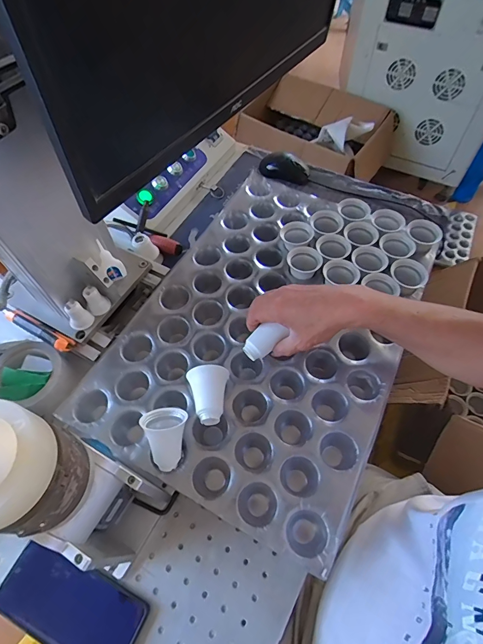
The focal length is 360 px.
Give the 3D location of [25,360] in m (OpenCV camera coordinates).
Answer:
(-0.298, 0.052, 0.500)

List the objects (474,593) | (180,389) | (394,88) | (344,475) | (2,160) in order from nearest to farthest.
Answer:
(474,593)
(2,160)
(344,475)
(180,389)
(394,88)

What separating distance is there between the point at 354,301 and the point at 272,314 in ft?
0.313

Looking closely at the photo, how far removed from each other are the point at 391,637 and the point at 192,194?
2.414 feet

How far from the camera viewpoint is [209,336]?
52.8 cm

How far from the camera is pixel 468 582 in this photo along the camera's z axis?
10.52 inches

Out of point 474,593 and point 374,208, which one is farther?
point 374,208

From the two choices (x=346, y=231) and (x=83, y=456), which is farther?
(x=346, y=231)

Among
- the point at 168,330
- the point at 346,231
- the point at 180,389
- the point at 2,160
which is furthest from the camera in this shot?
the point at 346,231

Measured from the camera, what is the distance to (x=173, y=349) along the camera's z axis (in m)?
0.515

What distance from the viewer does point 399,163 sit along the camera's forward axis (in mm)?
1926

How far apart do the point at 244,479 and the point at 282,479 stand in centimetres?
4.5

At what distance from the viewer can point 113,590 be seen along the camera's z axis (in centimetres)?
40.7

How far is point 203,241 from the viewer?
0.675 metres

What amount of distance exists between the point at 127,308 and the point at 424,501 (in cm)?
52.8

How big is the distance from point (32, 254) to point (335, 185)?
59.5cm

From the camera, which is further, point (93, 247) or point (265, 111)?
point (265, 111)

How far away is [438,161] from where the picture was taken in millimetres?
1892

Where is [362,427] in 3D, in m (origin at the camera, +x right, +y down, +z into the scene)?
(0.153, 0.134, 0.458)

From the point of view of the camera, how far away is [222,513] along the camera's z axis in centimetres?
41.0

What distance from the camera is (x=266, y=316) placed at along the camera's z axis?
1.459 ft

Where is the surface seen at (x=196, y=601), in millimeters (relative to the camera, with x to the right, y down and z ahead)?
(-51, 314, 406)

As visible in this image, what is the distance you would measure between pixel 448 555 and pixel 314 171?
707mm
